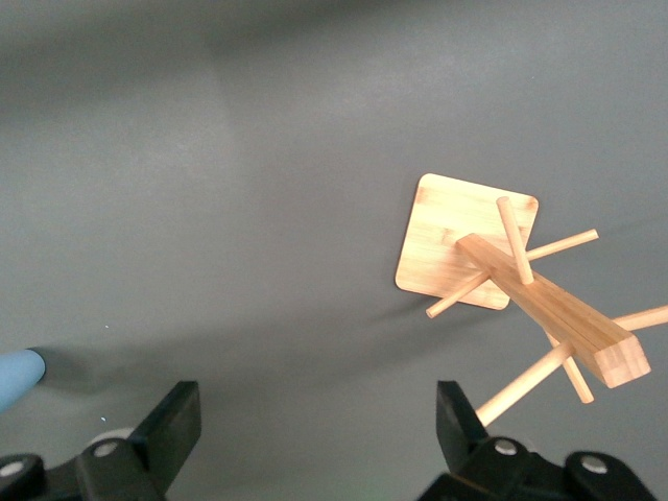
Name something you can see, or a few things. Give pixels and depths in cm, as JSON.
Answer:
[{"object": "cup", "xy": [15, 378], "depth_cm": 55.9}]

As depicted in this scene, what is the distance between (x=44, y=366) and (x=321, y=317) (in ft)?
1.440

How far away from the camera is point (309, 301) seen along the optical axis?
22.83 inches

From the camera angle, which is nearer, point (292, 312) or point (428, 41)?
point (428, 41)

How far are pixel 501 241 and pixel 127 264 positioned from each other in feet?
1.721

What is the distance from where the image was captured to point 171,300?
1.929ft

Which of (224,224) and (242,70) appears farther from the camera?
(224,224)

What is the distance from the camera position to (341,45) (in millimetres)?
508

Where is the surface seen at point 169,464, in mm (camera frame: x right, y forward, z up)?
(-53, 126, -67)

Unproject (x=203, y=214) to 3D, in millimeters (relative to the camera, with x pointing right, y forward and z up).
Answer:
(-186, 560, 52)

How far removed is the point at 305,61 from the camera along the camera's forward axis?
1.685 feet

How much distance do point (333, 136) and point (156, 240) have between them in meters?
0.289

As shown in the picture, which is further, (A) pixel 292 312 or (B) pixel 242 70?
(A) pixel 292 312

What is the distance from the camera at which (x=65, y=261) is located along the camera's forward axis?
582 millimetres

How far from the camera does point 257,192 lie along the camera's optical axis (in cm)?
55.0

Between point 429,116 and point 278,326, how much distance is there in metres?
0.357

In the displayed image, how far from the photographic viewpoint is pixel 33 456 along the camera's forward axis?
0.104 metres

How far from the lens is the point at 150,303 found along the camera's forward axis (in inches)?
23.25
